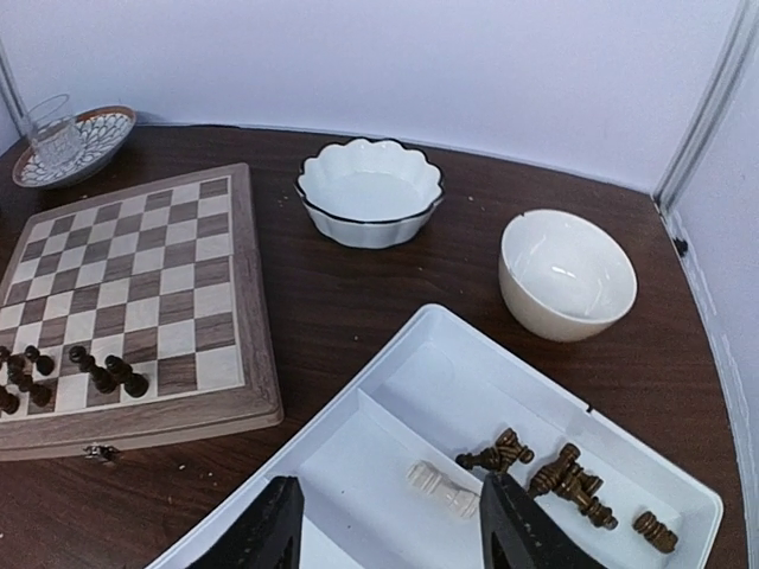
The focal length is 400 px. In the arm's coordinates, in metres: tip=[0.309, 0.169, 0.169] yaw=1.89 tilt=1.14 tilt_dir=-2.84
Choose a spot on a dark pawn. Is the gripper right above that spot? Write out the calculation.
Dark pawn: pixel (135, 384)
Where the gripper would land: (382, 542)
Gap right in the image ≈ -0.167 m
Gap up in the image ≈ 0.081 m
Image right, in the arm's axes = (cos(yaw), sin(yaw)) = (cos(1.89), sin(1.89)) = (-0.314, 0.949)
Image up, in the arm's axes = (-sin(yaw), cos(yaw)) = (-0.949, -0.314)
Move = gap right × image right + gap up × image up = -0.167 × (-0.314, 0.949) + 0.081 × (-0.949, -0.314) = (-0.024, -0.184) m
Goal = tip + move = (0.309, 0.169) + (-0.024, -0.184) = (0.285, -0.015) m
Distance to move = √((-0.024)² + (-0.184)²) = 0.186 m
Lined up (within 0.02 m)? 0.186 ≥ 0.02, so no
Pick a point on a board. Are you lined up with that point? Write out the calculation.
Board: pixel (140, 273)
Where the gripper would land: (382, 542)
Gap right in the image ≈ -0.209 m
Gap up in the image ≈ 0.188 m
Image right, in the arm's axes = (cos(yaw), sin(yaw)) = (cos(1.89), sin(1.89)) = (-0.314, 0.949)
Image up, in the arm's axes = (-sin(yaw), cos(yaw)) = (-0.949, -0.314)
Move = gap right × image right + gap up × image up = -0.209 × (-0.314, 0.949) + 0.188 × (-0.949, -0.314) = (-0.113, -0.257) m
Goal = tip + move = (0.309, 0.169) + (-0.113, -0.257) = (0.196, -0.088) m
Distance to move = √((-0.113)² + (-0.257)²) = 0.281 m
Lined up (within 0.02 m)? 0.281 ≥ 0.02, so no
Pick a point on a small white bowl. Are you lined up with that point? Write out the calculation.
Small white bowl: pixel (567, 279)
Where the gripper would land: (382, 542)
Gap right in the image ≈ 0.166 m
Gap up in the image ≈ 0.204 m
Image right, in the arm's axes = (cos(yaw), sin(yaw)) = (cos(1.89), sin(1.89)) = (-0.314, 0.949)
Image up, in the arm's axes = (-sin(yaw), cos(yaw)) = (-0.949, -0.314)
Move = gap right × image right + gap up × image up = 0.166 × (-0.314, 0.949) + 0.204 × (-0.949, -0.314) = (-0.246, 0.093) m
Goal = tip + move = (0.309, 0.169) + (-0.246, 0.093) = (0.063, 0.262) m
Distance to move = √((-0.246)² + 0.093²) = 0.263 m
Lined up (within 0.02 m)? 0.263 ≥ 0.02, so no
